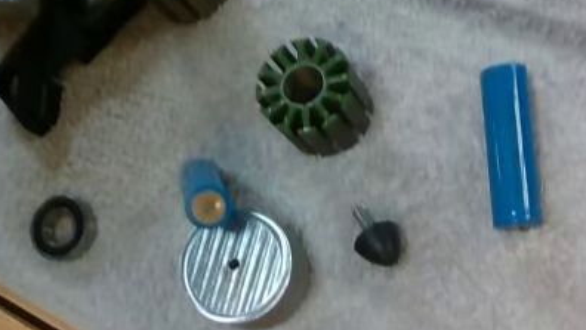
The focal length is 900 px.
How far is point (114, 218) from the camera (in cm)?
42.7
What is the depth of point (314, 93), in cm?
37.0
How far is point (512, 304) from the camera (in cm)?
35.4
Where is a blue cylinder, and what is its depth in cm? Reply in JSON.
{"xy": [503, 83], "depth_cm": 35.8}
